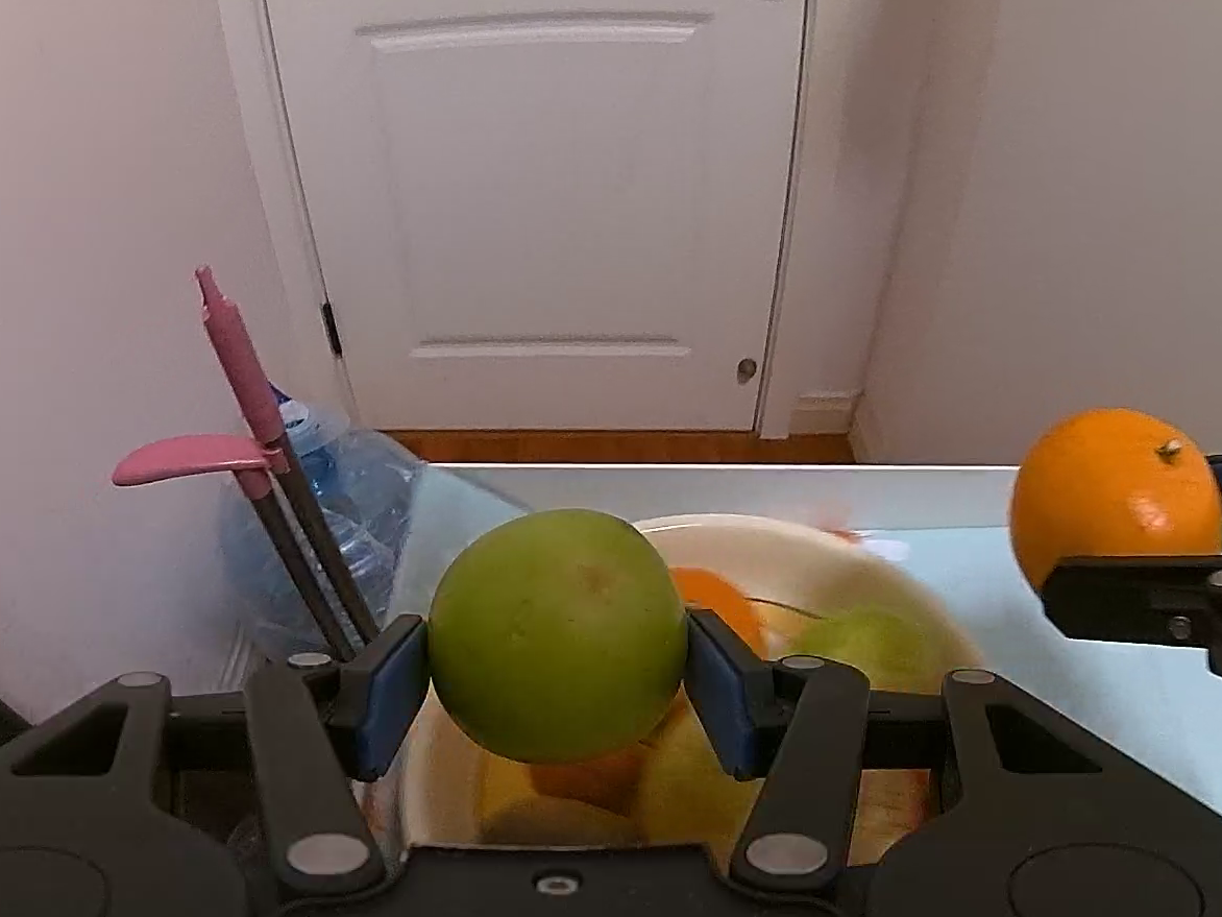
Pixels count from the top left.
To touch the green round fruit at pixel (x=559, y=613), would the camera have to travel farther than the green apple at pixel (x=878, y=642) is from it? no
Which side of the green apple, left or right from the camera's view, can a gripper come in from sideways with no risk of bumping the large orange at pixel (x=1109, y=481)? left
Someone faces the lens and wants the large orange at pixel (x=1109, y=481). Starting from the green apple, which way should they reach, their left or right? left
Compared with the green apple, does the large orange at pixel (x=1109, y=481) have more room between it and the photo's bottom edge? yes
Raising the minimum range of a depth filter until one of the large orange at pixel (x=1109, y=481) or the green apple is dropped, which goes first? the large orange
